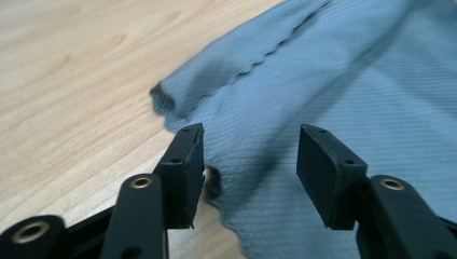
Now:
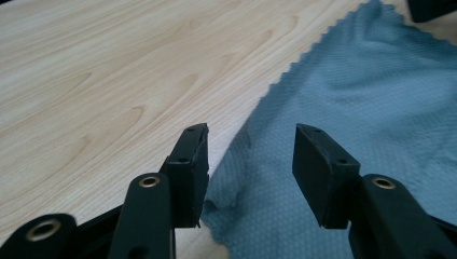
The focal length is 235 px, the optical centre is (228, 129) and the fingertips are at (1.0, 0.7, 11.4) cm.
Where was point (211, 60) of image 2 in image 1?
[195, 3]
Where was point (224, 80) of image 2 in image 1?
[204, 17]
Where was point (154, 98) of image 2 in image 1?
[136, 29]
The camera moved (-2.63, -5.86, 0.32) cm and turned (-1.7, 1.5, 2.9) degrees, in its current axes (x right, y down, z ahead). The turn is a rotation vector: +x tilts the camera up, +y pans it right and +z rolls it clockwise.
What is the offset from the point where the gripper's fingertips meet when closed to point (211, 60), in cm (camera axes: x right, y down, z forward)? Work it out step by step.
Match in image 1: (195, 3)
Lens distortion: small
Corrected for the turn = (195, 3) rotated by (1.7, -1.5, -2.9) degrees = (181, -5)
Disparity in y = -5 - 60 = -65 px
Pixels from centre = -5 - 129 = -134 px
Depth = (focal length * move down - pixels from centre * move ahead) / disparity = (235 * (-5.86) - (-134) * 0.32) / (-65) = (-1377.1 - (-42.88)) / (-65) = -1334.22 / (-65) = 20.5 cm
Right of the camera = (x - centre x) * depth / focal length = (211 - 228) * 20.5 / 235 = -1.5 cm
Down from the camera = (y - centre y) * depth / focal length = (60 - 129) * 20.5 / 235 = -6.0 cm
Offset = (right, down, depth) - fingertips = (-1.5, -6.0, 20.5) - (1.0, 0.7, 11.4) = (-2.5, -6.7, 9.1) cm
Is that point where the fingertips would close? no
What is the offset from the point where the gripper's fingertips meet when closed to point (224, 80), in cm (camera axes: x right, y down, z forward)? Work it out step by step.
Match in image 1: (204, 17)
Lens distortion: small
Corrected for the turn = (204, 17) rotated by (1.7, -1.5, -2.9) degrees = (191, 9)
Disparity in y = 9 - 80 = -71 px
Pixels from centre = 9 - 129 = -120 px
Depth = (focal length * move down - pixels from centre * move ahead) / disparity = (235 * (-5.86) - (-120) * 0.32) / (-71) = (-1377.1 - (-38.4)) / (-71) = -1338.7 / (-71) = 18.9 cm
Right of the camera = (x - centre x) * depth / focal length = (224 - 228) * 18.9 / 235 = -0.3 cm
Down from the camera = (y - centre y) * depth / focal length = (80 - 129) * 18.9 / 235 = -3.9 cm
Offset = (right, down, depth) - fingertips = (-0.3, -3.9, 18.9) - (1.0, 0.7, 11.4) = (-1.3, -4.6, 7.5) cm
Is that point where the fingertips would close? no
